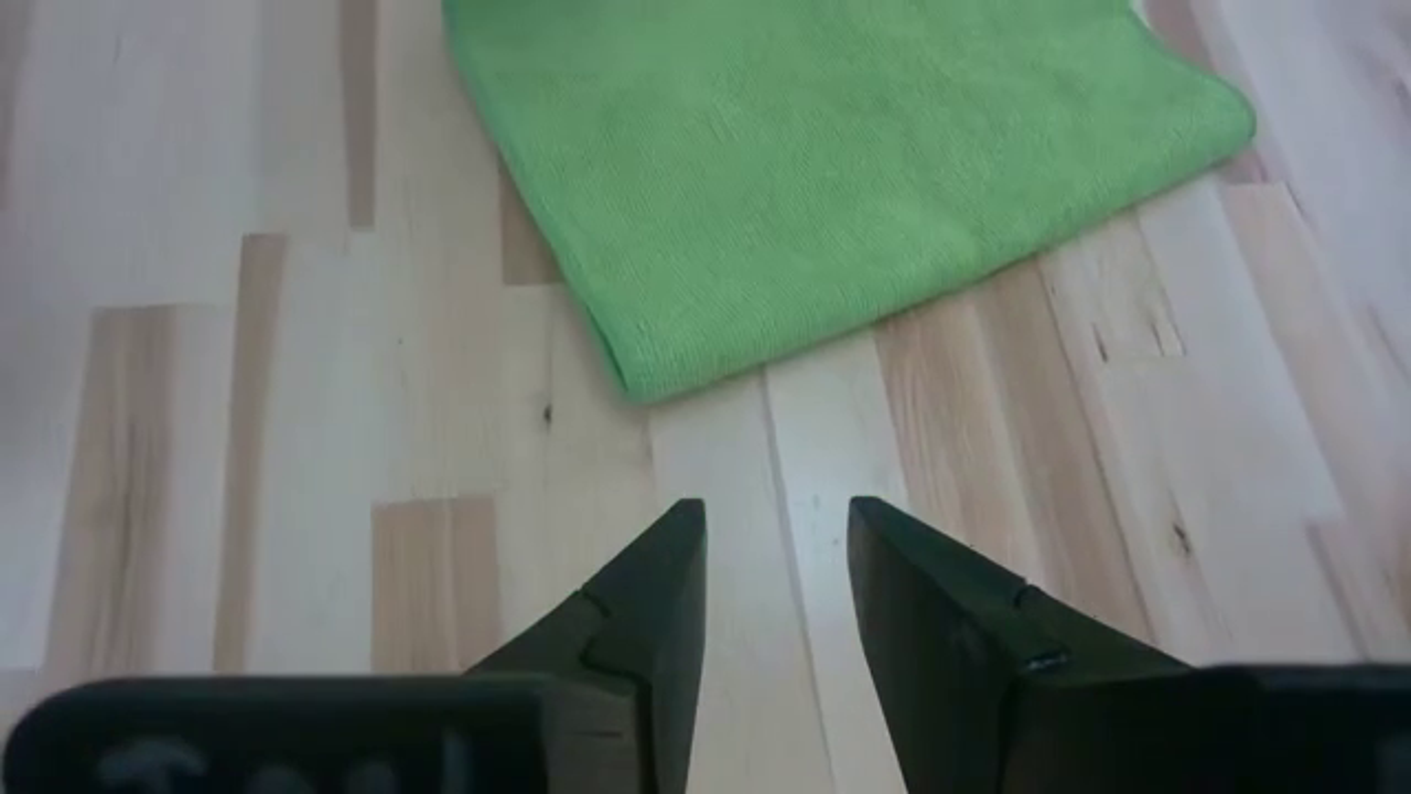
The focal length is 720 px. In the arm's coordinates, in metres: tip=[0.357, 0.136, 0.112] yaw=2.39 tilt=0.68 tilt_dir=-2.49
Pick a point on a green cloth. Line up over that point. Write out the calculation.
Green cloth: at (790, 162)
Spot straight below the gripper: (689, 579)
Gap right in the image: about 0.039 m
Gap up in the image: about 0.163 m
Image right, in the arm's axes = (cos(yaw), sin(yaw)) = (cos(2.39), sin(2.39)) = (-0.731, 0.683)
Image up, in the arm's axes = (-sin(yaw), cos(yaw)) = (-0.683, -0.731)
Move = gap right * image right + gap up * image up = 0.039 * (-0.731, 0.683) + 0.163 * (-0.683, -0.731) = (-0.140, -0.093) m
New position = tip + move = (0.357, 0.136) + (-0.140, -0.093) = (0.217, 0.043) m
Length of the move = sqrt((-0.140)^2 + (-0.093)^2) = 0.168 m
Lined up already (within 0.02 m)? 0.168 >= 0.02, so no
